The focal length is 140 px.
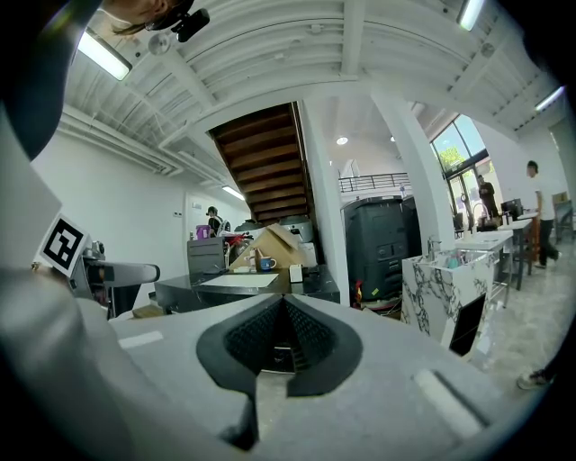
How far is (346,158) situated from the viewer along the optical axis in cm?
529.5

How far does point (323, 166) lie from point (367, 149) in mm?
5914

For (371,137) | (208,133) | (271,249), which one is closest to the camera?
(271,249)

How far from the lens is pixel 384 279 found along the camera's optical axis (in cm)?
97.7

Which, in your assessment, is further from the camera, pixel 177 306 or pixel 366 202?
pixel 366 202

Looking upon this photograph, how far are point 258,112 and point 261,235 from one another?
1791 mm

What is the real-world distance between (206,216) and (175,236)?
103.3cm

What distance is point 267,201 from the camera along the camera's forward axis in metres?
2.752

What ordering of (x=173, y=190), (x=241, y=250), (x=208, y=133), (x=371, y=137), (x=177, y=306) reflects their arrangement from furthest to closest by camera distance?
1. (x=371, y=137)
2. (x=173, y=190)
3. (x=208, y=133)
4. (x=241, y=250)
5. (x=177, y=306)

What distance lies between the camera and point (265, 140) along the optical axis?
1.752 m

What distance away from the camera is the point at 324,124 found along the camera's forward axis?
423.2cm

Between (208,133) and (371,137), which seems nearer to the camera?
(208,133)

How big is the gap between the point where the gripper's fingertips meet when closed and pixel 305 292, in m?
0.385

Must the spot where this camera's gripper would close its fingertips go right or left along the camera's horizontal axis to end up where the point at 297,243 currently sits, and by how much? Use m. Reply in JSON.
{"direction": "right", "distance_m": 0.093}

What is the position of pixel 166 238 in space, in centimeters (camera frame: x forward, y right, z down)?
(201.9, -222.9, 19.2)

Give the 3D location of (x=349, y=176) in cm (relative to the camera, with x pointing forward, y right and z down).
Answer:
(537.3, 274.0, -225.0)

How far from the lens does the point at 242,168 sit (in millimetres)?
2172

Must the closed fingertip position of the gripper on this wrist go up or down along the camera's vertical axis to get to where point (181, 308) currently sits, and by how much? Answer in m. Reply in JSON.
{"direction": "down", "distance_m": 0.359}

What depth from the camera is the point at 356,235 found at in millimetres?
1160

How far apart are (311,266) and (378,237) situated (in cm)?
66.8

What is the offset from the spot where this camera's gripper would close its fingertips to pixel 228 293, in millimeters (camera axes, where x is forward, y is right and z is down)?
(380, -226, 208)

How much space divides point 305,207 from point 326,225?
4.923ft

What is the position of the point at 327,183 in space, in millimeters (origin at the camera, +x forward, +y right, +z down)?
(1121, 353, -388)

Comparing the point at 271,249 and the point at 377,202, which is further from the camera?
the point at 377,202

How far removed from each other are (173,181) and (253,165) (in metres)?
1.778

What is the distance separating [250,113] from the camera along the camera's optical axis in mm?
1565

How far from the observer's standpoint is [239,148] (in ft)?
5.985
